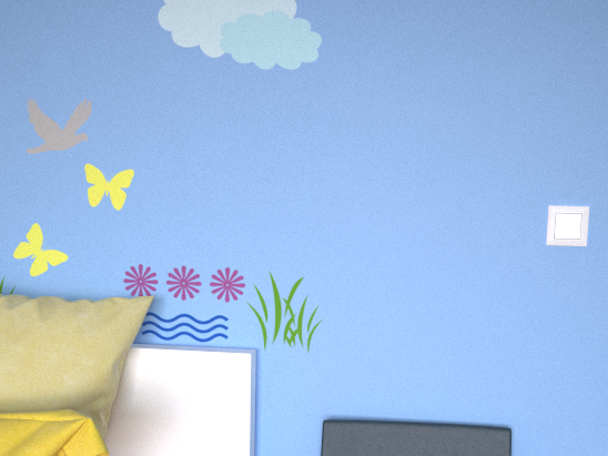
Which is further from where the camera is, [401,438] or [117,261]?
[117,261]

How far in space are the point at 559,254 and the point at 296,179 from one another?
1.84ft

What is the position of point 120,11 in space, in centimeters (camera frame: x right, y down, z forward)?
(-38, -45, 212)

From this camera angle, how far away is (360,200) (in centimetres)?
206

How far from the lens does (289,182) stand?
208cm

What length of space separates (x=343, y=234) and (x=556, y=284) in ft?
1.47

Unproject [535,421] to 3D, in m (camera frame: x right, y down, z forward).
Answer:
(0.48, 0.40, 2.03)

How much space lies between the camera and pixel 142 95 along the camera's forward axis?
212 cm

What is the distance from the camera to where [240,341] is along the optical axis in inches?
83.2

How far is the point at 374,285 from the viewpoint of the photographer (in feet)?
6.78

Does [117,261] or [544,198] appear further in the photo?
[117,261]

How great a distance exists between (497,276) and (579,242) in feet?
0.58

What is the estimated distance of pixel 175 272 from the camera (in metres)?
2.13

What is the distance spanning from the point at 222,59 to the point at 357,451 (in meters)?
0.86

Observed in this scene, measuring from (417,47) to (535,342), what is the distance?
0.65 metres

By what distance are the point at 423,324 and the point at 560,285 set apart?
290mm

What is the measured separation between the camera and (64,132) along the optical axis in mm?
2153

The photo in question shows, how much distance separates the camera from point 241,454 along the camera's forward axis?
6.69 ft

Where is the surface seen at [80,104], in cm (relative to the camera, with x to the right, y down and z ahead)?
(-48, -26, 215)

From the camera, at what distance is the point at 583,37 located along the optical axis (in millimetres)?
1984
